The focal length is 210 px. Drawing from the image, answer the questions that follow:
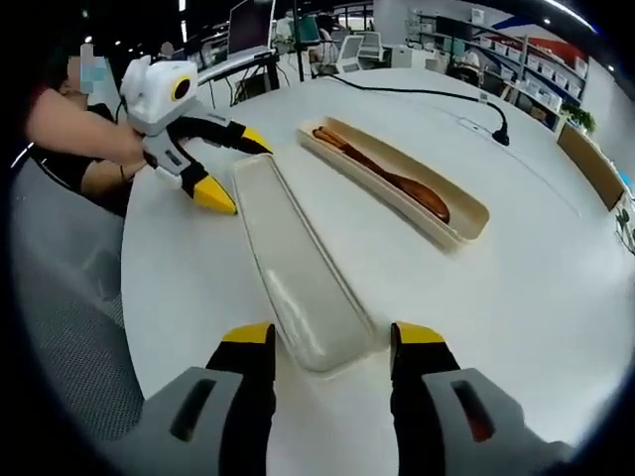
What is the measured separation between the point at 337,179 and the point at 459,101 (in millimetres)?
474

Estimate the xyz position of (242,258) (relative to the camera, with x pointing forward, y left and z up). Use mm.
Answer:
(164, 71, -22)

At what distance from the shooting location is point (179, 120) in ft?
0.549

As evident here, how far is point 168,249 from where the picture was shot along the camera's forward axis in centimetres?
17.7

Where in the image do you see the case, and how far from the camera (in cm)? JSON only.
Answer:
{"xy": [466, 223], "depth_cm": 14.9}

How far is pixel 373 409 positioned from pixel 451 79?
3.338 feet

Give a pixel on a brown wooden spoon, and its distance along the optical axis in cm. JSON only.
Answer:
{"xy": [402, 183], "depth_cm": 17.8}

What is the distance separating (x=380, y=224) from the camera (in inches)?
6.75

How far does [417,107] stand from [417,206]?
309 millimetres

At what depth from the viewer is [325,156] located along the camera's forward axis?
8.97 inches

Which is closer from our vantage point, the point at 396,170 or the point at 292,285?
the point at 292,285

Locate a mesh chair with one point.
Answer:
(68, 297)

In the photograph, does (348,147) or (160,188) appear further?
(160,188)

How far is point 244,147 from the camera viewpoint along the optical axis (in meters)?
0.231

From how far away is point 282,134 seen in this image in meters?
0.287

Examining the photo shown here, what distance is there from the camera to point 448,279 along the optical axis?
0.446 ft

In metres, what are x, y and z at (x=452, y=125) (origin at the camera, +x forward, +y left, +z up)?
(0.287, -0.221, 0.188)

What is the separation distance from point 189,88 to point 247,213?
0.158 meters

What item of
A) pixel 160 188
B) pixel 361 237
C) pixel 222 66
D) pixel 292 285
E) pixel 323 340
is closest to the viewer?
pixel 323 340

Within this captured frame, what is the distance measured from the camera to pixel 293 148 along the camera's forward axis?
25.7 centimetres
